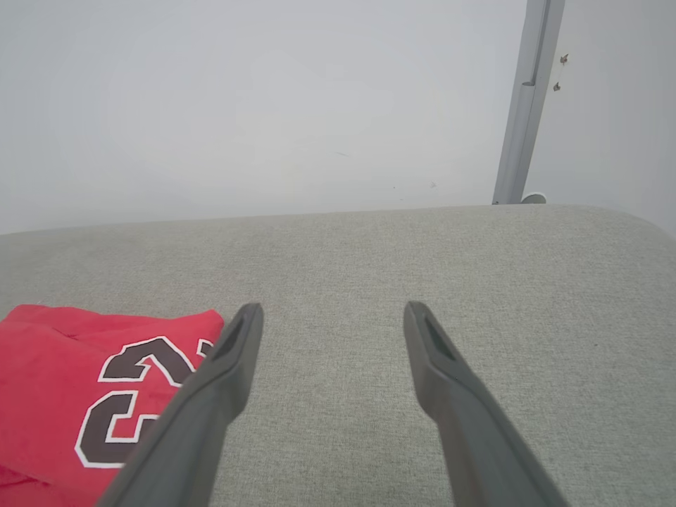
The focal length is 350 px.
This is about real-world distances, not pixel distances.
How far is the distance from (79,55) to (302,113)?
35.9 centimetres

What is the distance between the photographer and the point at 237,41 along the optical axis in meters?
0.495

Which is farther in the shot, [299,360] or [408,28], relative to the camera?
[408,28]

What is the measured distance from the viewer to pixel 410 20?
0.474m

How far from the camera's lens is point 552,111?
613 millimetres

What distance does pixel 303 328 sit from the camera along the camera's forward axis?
296 mm

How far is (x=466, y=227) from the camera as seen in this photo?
39.9 centimetres

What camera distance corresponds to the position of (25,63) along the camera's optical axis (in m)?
0.521

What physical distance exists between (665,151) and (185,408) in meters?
0.882

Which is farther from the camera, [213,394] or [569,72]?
[569,72]

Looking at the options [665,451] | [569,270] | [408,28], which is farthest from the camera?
[408,28]

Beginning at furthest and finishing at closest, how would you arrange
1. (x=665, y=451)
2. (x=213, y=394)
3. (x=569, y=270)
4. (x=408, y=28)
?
(x=408, y=28), (x=569, y=270), (x=665, y=451), (x=213, y=394)

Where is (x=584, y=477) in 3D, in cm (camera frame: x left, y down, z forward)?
(-14.1, 12.8, 19.8)

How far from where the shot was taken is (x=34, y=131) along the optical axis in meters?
0.596

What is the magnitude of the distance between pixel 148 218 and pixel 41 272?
0.970 ft

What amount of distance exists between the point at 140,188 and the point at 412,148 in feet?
1.690

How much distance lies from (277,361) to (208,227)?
253 millimetres

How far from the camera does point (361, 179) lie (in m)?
0.622

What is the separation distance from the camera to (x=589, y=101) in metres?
0.601

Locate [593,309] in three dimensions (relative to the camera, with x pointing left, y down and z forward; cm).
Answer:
(-21.2, 4.6, 29.1)

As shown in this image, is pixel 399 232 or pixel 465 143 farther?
pixel 465 143

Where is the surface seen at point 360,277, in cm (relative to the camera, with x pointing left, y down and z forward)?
(-2.2, 2.4, 34.1)

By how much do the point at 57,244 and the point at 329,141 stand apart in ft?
1.442
